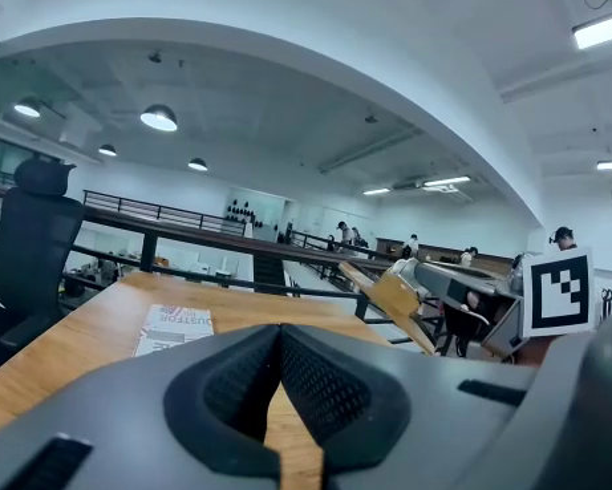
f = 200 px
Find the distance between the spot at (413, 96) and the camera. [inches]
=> approximately 51.6 inches
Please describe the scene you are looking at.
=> My gripper's dark textured fingers are in the foreground, above a wooden tabletop with a flat, pale printed item on it. Beyond the table are dark railings and a large white-walled room with ceiling lights and a big curved arch. A dark chair stands on the left, and several people and a black-and-white square marker are on the right.
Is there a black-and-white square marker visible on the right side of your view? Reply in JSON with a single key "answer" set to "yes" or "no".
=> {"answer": "yes"}
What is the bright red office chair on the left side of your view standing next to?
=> The chair is black, not red; it's beside the wooden table.
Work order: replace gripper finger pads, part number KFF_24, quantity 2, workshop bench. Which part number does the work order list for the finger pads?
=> KFF_24
